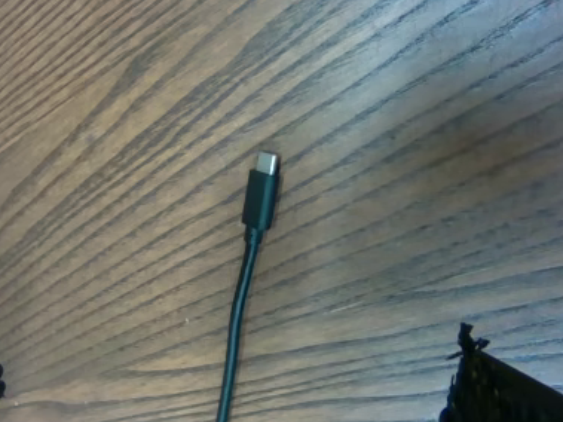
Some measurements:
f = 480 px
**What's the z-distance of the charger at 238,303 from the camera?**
approximately 7.3 in

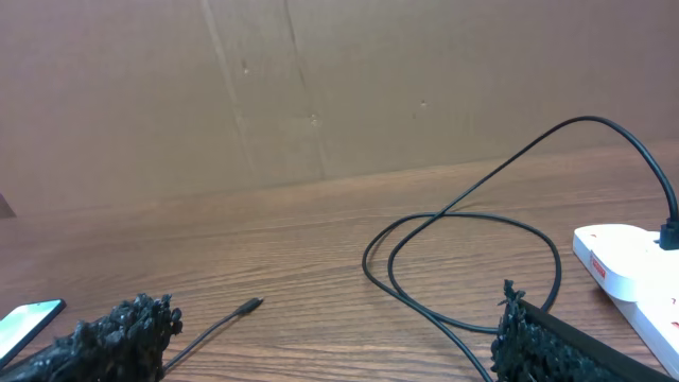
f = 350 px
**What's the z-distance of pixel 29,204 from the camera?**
approximately 32.7 in

